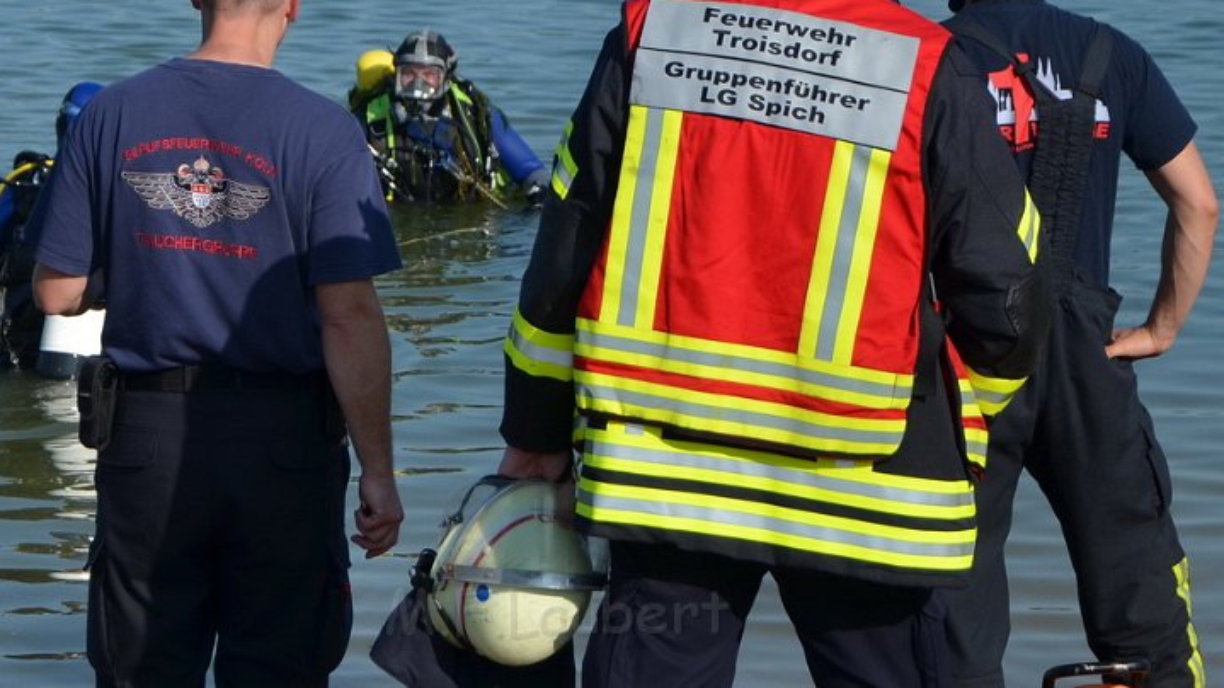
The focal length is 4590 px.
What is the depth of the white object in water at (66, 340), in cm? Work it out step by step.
Edges: (70, 316), (70, 379)
Actual span ≈ 21.9 cm
Apparent span = 379 − 316 = 63 px
Distance from the camera = focal length × actual span / apparent span = 4590 × 21.9 / 63 = 1595.6 cm
